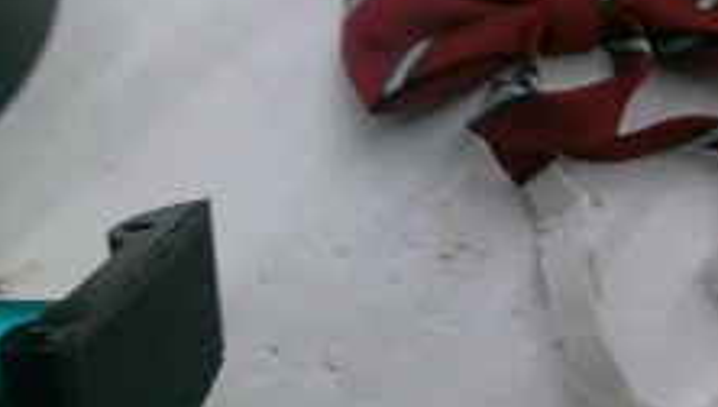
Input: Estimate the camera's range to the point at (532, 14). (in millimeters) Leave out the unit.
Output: 187
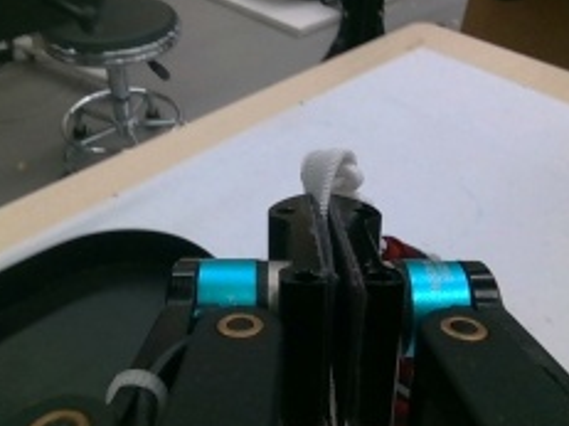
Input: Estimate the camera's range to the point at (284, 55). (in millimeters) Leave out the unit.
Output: 2072
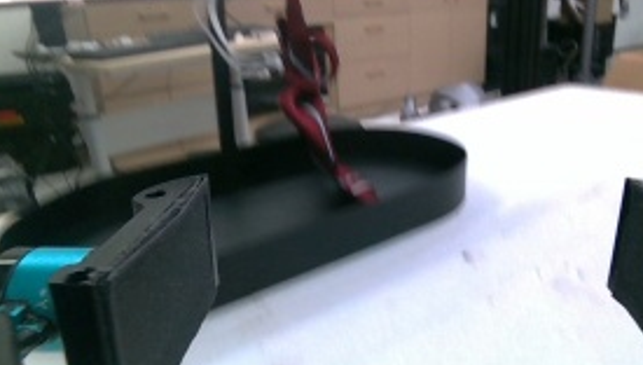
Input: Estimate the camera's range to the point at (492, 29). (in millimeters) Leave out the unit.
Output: 3734
